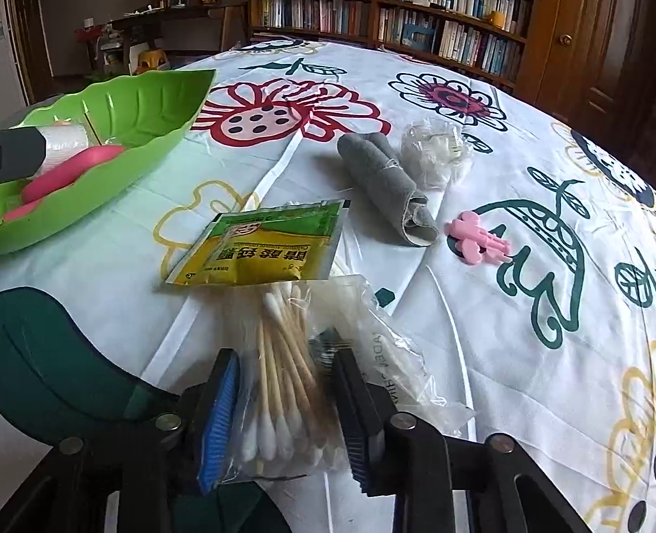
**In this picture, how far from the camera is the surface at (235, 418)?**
Approximately 0.099 m.

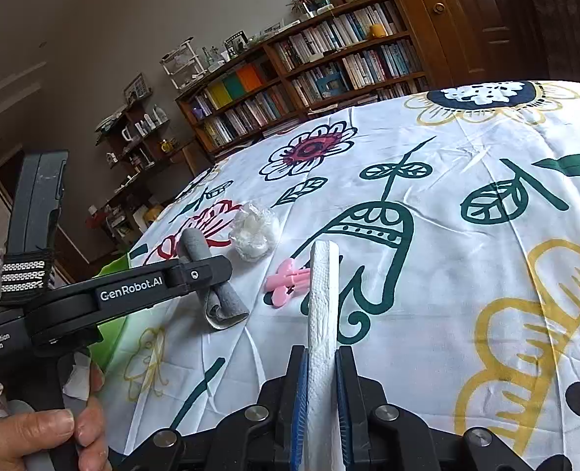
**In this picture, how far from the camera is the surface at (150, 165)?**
Approximately 2.486 m.

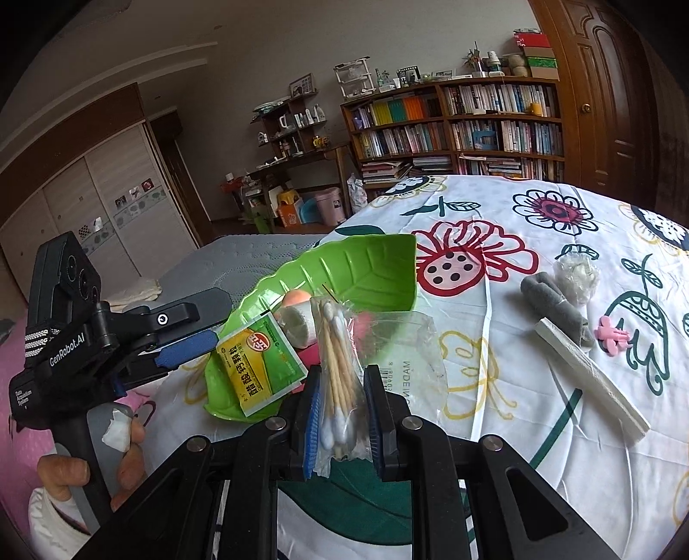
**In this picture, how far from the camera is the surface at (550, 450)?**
Approximately 0.113 m.

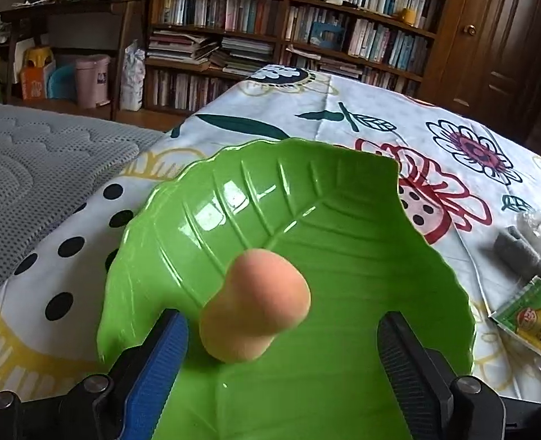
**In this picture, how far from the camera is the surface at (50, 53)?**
Approximately 2.018 m.

